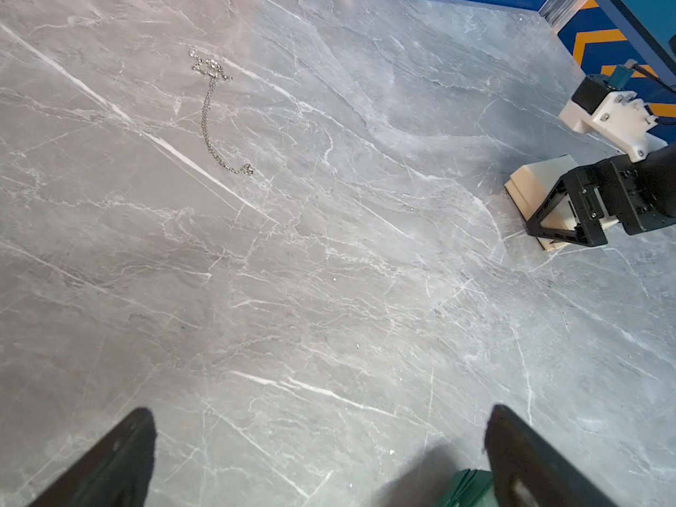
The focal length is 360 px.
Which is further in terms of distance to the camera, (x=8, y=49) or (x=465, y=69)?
(x=465, y=69)

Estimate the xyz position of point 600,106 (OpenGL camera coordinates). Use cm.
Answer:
(25.2, 13.3, -34.9)

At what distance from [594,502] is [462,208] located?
34.2cm

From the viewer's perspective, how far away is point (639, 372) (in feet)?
1.271

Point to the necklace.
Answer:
(205,125)

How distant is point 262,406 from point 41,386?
0.130 metres

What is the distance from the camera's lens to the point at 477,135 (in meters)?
0.448

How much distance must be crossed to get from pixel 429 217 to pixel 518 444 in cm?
29.2

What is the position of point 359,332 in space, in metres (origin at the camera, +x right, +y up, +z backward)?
(0.016, -0.058, -0.295)

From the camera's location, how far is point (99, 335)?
0.230 m

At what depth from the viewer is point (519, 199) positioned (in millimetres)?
413

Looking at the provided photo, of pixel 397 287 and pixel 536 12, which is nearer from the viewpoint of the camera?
pixel 397 287

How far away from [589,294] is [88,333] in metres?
0.465

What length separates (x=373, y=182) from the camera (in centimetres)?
36.0

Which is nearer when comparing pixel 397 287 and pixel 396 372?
pixel 396 372

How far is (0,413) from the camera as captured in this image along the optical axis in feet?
0.658

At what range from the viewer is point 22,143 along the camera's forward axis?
25.3cm

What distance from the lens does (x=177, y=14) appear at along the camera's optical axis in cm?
35.4
